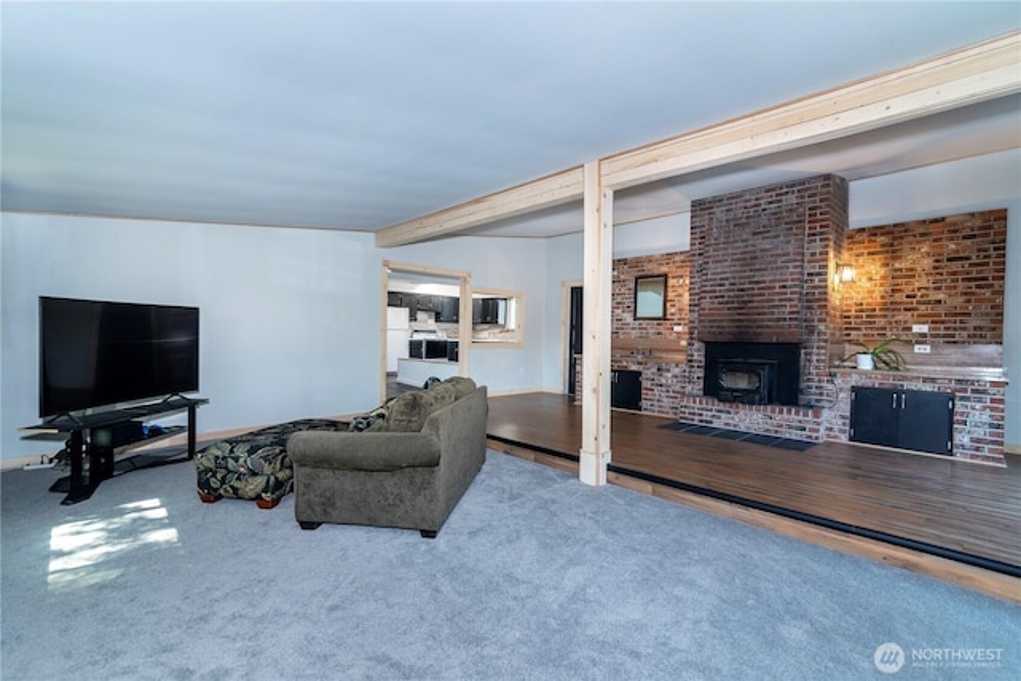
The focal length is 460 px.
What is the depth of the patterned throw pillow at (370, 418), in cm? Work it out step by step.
Edges: (348, 426), (393, 403)
Real size ~ 34.0 cm
Size in pixels = sqrt((393 - 348)**2 + (426 - 403)**2) = 51 px
Distance = focal length * real size / size in pixels = 460 * 34.0 / 51 = 306.7 cm
